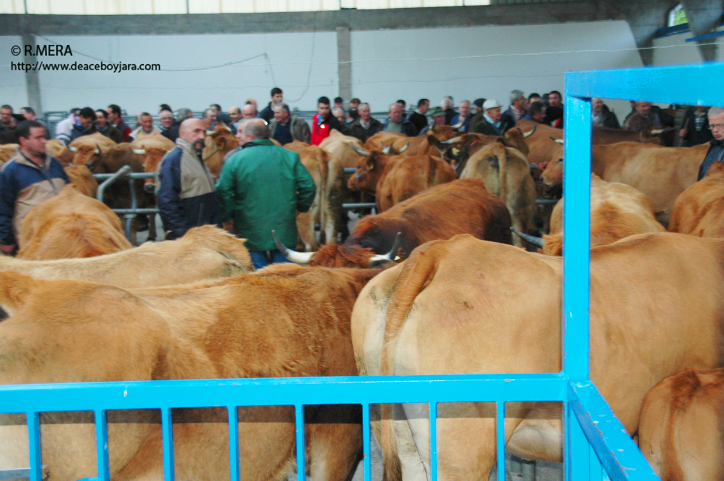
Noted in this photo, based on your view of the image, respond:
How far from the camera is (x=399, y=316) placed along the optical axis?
8.16 feet

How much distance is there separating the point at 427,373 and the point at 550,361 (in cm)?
52

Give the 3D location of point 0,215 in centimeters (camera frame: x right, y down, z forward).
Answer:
(-284, -20, 491)

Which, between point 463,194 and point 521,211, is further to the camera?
point 521,211

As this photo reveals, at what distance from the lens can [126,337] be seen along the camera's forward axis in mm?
2170

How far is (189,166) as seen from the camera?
16.0 feet

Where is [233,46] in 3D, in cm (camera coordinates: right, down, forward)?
(-368, -558, 1797)

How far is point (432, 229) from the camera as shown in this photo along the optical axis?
531cm

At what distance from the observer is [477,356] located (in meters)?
2.39

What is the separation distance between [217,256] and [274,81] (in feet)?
45.6

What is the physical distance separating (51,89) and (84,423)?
17.8 metres

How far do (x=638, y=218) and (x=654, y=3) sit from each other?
15.9 meters

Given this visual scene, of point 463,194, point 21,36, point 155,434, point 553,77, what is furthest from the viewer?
point 21,36

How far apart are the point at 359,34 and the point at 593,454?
724 inches

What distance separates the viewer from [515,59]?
1579 centimetres

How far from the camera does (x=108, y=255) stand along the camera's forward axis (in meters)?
3.56

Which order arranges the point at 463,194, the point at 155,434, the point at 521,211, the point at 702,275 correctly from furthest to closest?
the point at 521,211 → the point at 463,194 → the point at 702,275 → the point at 155,434

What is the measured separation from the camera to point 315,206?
8297 millimetres

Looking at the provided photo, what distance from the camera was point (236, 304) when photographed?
107 inches

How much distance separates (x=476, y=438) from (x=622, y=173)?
611 cm

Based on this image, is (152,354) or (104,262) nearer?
(152,354)

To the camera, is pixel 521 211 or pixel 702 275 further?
pixel 521 211

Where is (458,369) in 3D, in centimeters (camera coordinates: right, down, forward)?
(37, 49, 238)
